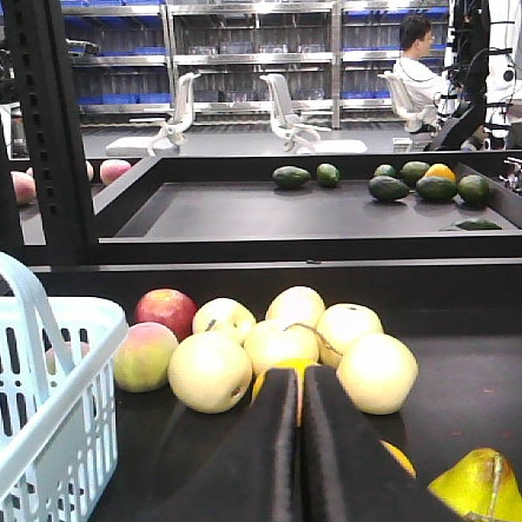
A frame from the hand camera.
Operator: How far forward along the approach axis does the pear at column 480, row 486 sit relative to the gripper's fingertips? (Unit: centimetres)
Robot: 21.6cm
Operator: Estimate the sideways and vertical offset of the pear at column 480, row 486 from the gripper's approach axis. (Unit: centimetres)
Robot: Right by 12.8cm, down by 21.3cm
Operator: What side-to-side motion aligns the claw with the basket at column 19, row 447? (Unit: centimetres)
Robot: Left by 15.1cm
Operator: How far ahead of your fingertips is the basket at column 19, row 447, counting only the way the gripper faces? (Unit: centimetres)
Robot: 16.6cm
